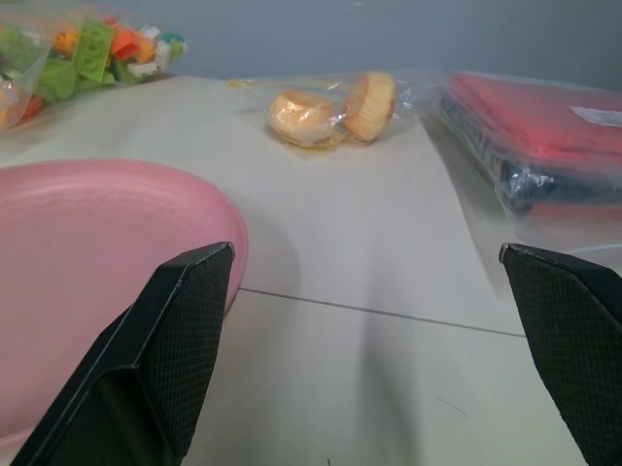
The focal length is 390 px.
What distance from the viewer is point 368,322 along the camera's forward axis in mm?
206

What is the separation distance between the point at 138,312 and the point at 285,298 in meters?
0.151

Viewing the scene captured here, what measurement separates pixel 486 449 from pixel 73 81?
18.97 inches

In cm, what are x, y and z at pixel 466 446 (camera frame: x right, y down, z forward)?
(6.4, 8.7, 15.3)

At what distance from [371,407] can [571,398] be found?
105 millimetres

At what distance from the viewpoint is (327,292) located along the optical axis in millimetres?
221

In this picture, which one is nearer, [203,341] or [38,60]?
[203,341]

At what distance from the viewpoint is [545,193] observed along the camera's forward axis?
288mm

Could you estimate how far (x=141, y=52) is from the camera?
461 millimetres

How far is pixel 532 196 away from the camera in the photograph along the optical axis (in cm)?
28.9

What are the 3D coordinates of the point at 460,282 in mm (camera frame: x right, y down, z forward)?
(98, 32, 243)

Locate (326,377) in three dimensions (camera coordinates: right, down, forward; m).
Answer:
(0.009, 0.066, 0.175)

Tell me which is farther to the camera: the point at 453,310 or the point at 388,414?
the point at 453,310

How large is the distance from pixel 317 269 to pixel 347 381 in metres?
0.078

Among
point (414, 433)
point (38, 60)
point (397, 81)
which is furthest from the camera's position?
point (397, 81)

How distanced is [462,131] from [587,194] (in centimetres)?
12.5

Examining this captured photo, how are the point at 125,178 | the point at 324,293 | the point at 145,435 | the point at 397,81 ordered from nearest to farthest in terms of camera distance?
the point at 145,435 → the point at 324,293 → the point at 125,178 → the point at 397,81

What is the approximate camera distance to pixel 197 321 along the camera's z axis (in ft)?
0.249

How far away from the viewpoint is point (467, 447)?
153 mm

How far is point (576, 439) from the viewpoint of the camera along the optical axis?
71mm

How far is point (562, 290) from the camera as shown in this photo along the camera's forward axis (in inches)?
2.93

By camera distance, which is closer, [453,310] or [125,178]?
[453,310]
